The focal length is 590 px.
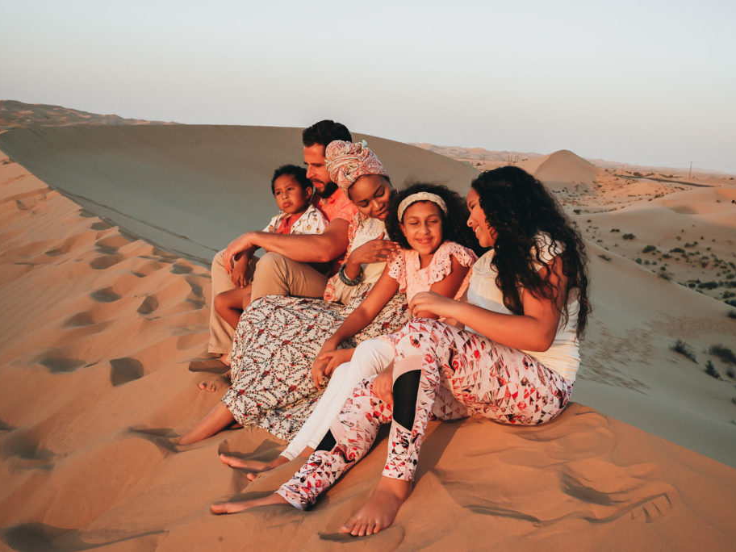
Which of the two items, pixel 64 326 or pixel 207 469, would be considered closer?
pixel 207 469

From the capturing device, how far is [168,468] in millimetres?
3068

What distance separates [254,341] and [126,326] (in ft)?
5.54

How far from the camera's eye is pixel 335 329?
3.55m

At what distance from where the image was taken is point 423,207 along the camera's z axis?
3.31 metres

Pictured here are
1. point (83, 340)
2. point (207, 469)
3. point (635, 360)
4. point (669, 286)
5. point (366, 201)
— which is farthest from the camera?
point (669, 286)

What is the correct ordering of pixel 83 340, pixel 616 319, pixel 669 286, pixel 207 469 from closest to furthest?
1. pixel 207 469
2. pixel 83 340
3. pixel 616 319
4. pixel 669 286

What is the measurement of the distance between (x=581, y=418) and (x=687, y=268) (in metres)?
21.4

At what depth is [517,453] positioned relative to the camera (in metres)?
2.59

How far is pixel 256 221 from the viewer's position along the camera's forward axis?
56.8 ft

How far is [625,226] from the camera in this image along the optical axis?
2688 centimetres

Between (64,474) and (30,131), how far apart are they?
665 inches

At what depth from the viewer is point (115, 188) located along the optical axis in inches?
563

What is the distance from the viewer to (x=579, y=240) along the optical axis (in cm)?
279

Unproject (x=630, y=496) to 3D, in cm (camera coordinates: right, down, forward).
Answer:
(99, 83, 225)

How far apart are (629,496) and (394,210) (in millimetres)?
1946

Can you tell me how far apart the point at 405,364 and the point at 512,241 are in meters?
0.74

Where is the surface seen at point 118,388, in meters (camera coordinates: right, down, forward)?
(-1.65, 0.74, 3.87)

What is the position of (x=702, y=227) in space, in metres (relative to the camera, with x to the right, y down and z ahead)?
(14.35, -2.06, 25.67)

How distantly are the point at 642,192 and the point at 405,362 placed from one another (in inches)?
2210

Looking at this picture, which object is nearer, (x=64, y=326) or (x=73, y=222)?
(x=64, y=326)

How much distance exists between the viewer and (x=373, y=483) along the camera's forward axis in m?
2.60

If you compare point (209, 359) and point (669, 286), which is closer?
point (209, 359)
